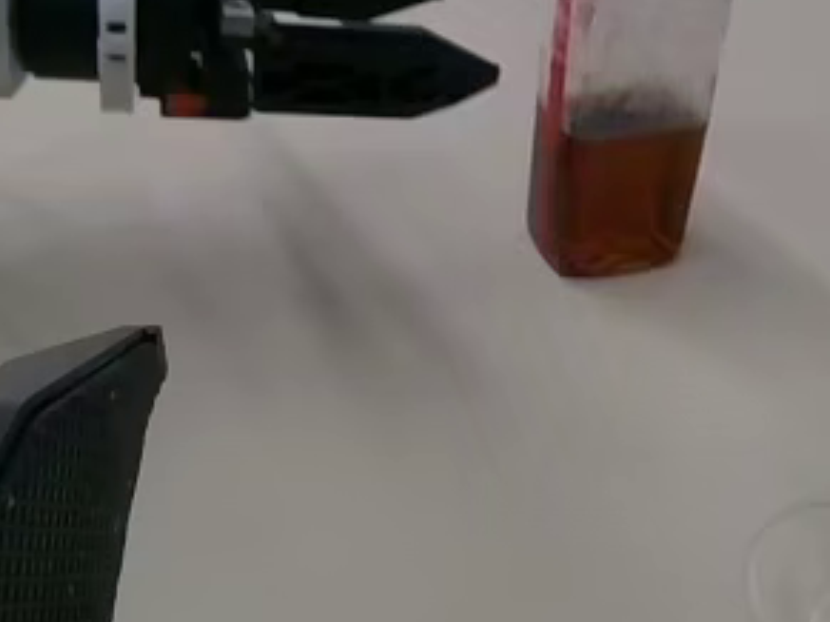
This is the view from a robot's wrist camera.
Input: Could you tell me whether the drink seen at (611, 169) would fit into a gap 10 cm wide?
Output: Yes.
